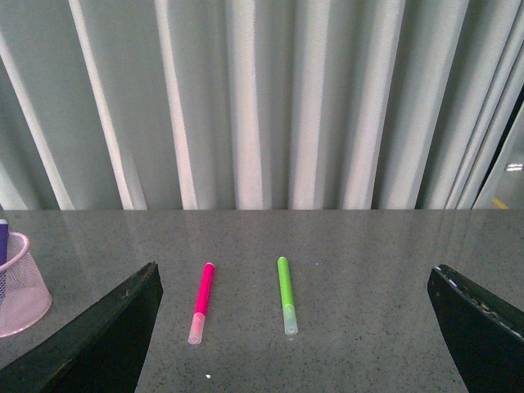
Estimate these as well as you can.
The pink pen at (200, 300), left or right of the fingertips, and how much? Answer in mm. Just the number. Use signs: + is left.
+92
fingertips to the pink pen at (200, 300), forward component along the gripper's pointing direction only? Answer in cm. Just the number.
23.5
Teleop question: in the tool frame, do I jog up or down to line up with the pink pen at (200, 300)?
down
